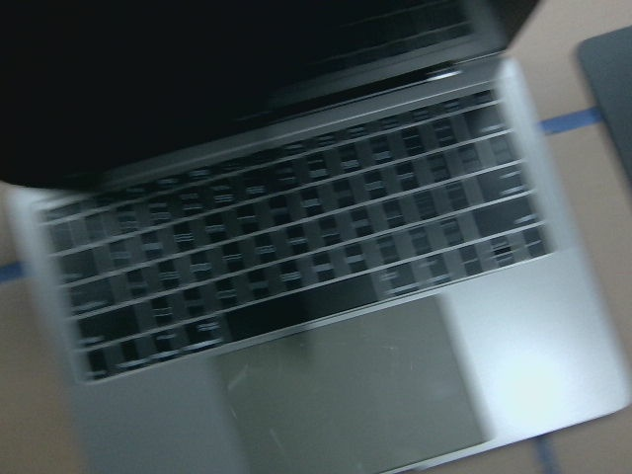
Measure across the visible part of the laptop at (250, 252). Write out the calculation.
Physical size ≈ 30.8 cm
Endpoints: (39, 306), (556, 175)
Size in the image = sqrt((556 - 39)^2 + (306 - 175)^2) = 533 px
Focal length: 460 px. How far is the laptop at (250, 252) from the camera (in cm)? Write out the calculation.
Distance from the camera = focal length * physical size / size in the image = 460 * 30.8 / 533 = 26.6 cm
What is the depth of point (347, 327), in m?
0.26
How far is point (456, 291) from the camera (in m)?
0.26
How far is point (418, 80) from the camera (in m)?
0.27
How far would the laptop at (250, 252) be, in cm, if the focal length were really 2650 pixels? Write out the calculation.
Distance from the camera = focal length * physical size / size in the image = 2650 * 30.8 / 533 = 153.1 cm
